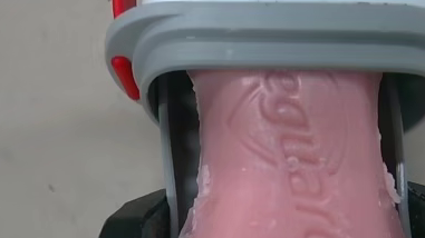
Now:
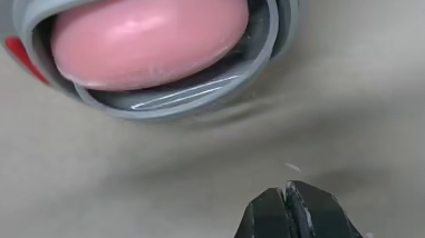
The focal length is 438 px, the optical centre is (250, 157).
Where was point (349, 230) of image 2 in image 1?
on the gripper
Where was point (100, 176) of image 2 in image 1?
hidden
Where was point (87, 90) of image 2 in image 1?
moved
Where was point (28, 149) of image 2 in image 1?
[89, 161]
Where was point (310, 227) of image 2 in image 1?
on the gripper
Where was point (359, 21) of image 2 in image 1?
out of view
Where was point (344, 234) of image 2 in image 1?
on the gripper
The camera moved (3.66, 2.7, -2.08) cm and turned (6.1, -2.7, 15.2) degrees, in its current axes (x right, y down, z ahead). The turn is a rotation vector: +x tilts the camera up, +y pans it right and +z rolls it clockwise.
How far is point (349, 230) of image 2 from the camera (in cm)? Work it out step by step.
Same point in image 1: it moves with the camera, so can't triangulate
Estimated depth ≈ 7.2 cm
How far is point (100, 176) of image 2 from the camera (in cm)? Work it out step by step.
Same point in image 1: hidden, so can't triangulate
Estimated depth ≈ 13.3 cm
